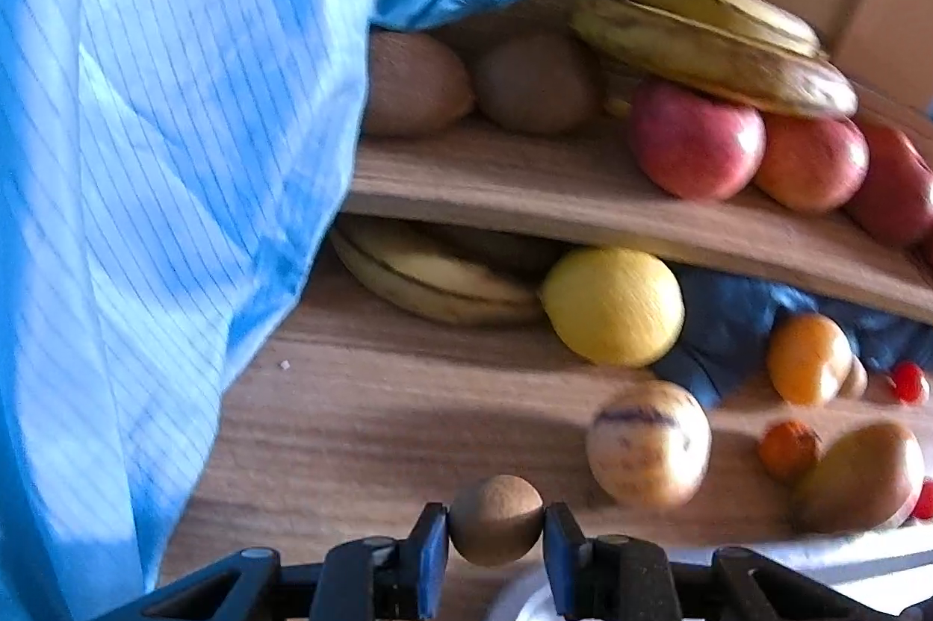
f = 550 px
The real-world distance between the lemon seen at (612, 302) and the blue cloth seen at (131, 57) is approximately 205 millimeters.
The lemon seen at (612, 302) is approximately 64 millimeters in width.
